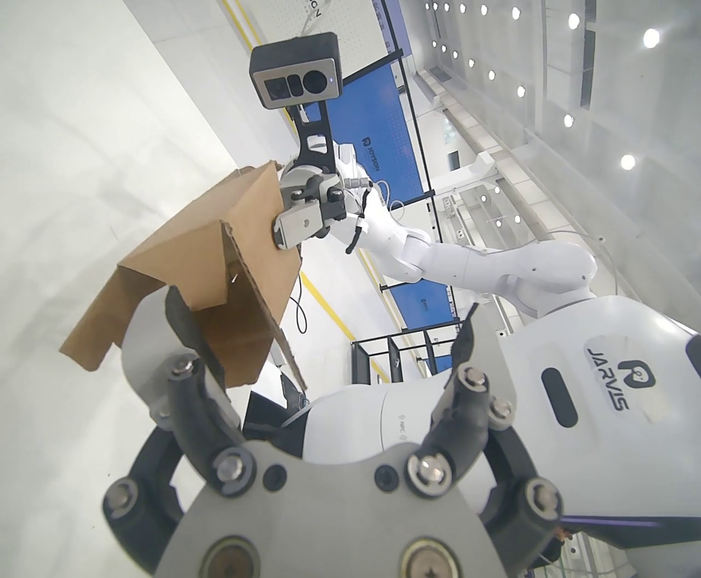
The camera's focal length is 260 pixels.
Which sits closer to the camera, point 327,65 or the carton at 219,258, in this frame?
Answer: The carton at 219,258
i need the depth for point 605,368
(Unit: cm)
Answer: 26.5 cm
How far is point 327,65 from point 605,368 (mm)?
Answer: 395 mm
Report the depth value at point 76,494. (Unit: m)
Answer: 0.209 m
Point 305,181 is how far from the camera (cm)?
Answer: 22.3 cm
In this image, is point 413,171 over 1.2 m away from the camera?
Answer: Yes
